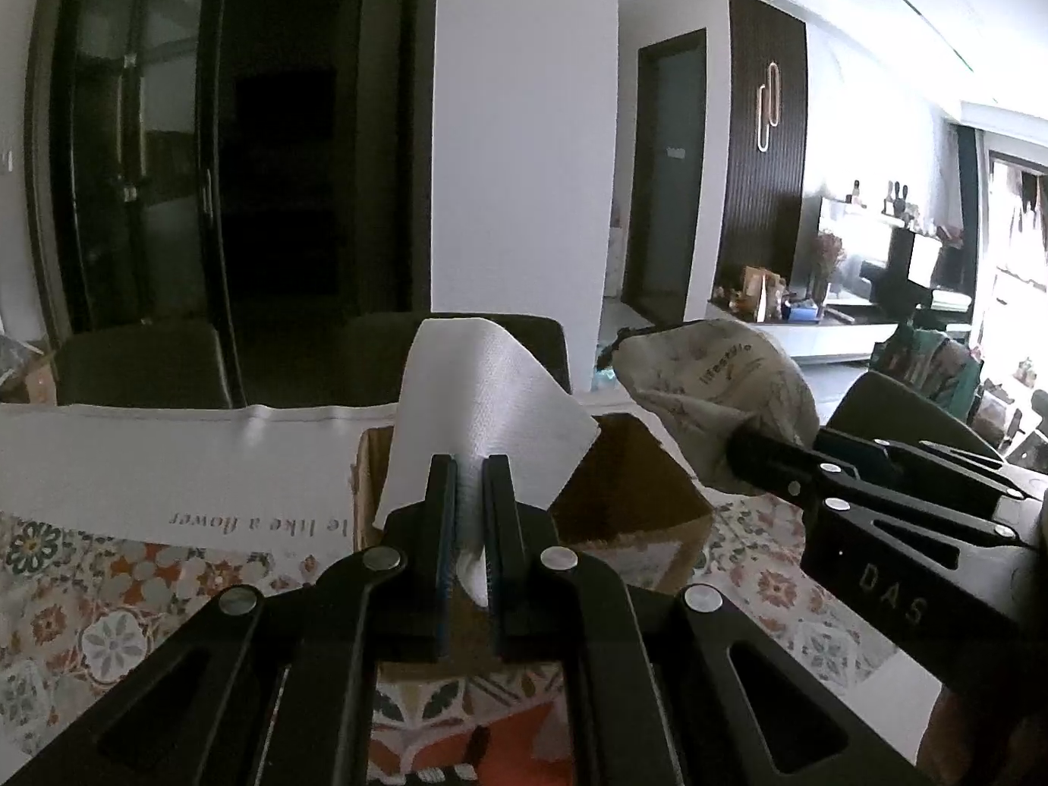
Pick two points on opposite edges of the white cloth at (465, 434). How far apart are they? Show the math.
Real span ≈ 6.4 cm
Opposite edges: (396, 412), (574, 470)
Span in the image = √((574 - 396)² + (470 - 412)²) = 187 px
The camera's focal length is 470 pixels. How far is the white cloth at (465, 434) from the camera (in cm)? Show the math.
Depth = focal length · real span / span in the image = 470 · 6.4 / 187 = 16.1 cm
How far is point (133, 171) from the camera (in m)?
1.273
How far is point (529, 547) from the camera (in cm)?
9.0
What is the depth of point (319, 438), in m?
0.609
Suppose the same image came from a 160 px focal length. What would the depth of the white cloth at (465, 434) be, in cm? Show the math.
Depth = focal length · real span / span in the image = 160 · 6.4 / 187 = 5.5 cm
